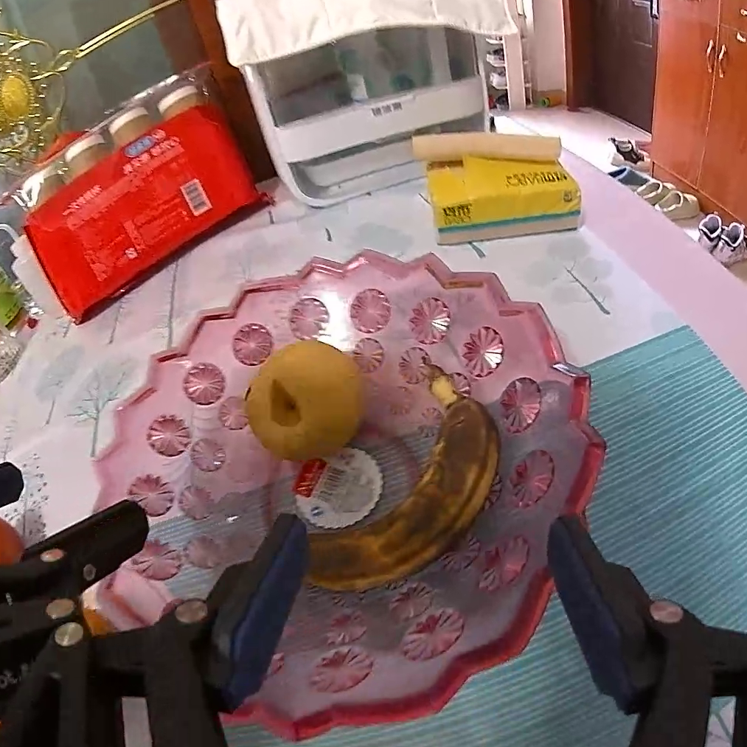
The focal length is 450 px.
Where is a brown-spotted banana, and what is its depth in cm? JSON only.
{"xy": [370, 556], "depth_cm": 19.9}
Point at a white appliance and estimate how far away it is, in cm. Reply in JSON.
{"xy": [353, 53], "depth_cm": 35.4}
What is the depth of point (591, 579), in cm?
8.1
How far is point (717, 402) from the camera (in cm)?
25.8
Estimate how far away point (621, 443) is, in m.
0.254
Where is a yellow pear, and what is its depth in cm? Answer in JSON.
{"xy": [304, 402], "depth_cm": 22.4}
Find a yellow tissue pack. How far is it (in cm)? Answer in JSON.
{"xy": [481, 200], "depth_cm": 35.7}
